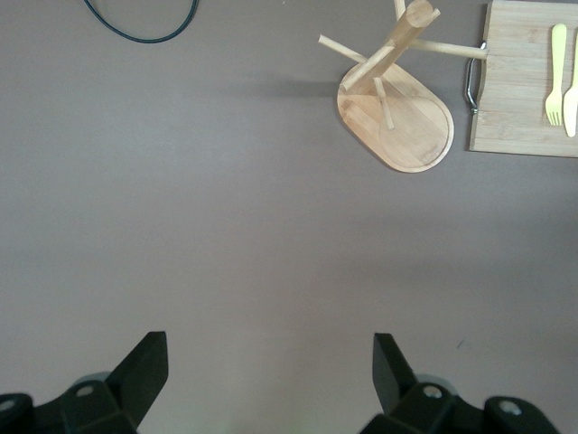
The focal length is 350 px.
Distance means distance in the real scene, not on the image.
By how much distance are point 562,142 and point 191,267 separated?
0.679 m

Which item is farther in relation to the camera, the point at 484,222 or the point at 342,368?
the point at 342,368

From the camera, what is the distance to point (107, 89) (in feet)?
1.968

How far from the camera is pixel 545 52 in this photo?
56.7 cm

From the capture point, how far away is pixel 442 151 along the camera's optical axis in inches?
23.57

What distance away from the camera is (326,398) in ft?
2.208

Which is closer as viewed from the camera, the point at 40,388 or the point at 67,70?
the point at 67,70

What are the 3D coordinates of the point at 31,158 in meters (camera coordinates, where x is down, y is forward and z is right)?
(-0.111, 0.617, -0.464)

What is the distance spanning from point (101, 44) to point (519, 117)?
2.353 feet

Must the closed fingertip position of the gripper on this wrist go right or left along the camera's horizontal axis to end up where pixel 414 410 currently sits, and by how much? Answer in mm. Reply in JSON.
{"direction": "right", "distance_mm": 44}

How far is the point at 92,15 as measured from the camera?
58.4cm

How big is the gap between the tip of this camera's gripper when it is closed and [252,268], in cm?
48.0

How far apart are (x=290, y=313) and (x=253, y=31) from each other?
1.634ft

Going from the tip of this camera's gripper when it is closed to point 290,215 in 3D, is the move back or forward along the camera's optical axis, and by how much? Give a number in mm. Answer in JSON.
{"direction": "forward", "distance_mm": 461}

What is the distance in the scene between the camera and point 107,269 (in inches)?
25.31

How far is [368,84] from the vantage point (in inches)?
21.43

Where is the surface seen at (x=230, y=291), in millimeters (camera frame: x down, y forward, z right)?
(130, 646, -113)

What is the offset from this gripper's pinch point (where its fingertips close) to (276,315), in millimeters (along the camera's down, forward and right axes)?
(113, 487, -18)

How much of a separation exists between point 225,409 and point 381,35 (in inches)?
29.10

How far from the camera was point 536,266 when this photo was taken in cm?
63.3

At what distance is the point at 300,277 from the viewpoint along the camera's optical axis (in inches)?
25.23

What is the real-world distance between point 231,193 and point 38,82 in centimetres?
38.2

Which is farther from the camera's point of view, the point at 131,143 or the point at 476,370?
the point at 476,370

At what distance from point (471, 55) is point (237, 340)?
574 mm

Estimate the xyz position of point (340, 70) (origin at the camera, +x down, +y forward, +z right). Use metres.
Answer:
(-0.255, 0.591, 0.082)
